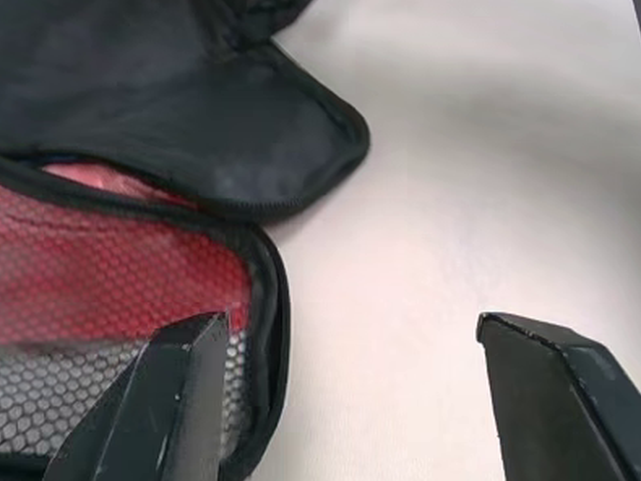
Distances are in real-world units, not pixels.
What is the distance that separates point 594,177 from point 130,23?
0.233 meters

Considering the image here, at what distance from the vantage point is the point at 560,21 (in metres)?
0.426

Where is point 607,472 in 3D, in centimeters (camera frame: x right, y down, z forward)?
(3.0, 2.4, 6.6)

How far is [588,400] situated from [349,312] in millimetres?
155

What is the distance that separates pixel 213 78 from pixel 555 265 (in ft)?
0.590

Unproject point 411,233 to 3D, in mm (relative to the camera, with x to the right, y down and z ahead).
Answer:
(36, -3, 261)

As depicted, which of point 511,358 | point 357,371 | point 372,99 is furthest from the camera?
point 372,99

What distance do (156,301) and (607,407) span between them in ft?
0.554

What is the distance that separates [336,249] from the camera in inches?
9.82

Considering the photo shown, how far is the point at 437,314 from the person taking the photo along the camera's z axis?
229 millimetres

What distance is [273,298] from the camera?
8.70 inches

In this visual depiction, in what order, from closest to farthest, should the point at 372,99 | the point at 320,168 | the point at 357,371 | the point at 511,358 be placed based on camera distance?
the point at 511,358 < the point at 357,371 < the point at 320,168 < the point at 372,99

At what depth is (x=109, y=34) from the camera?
0.311 m

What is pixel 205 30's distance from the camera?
1.065 feet

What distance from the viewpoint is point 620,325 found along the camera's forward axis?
23.3 cm

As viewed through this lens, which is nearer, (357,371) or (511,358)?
(511,358)

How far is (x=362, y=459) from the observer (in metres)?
0.183

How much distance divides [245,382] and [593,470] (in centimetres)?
13.8

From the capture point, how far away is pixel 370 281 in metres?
0.238

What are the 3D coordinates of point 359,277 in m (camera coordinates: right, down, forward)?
(0.014, 0.014, 0.239)

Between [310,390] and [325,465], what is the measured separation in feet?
0.085

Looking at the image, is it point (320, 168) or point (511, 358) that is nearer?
point (511, 358)

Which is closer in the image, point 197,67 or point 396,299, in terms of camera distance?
point 396,299
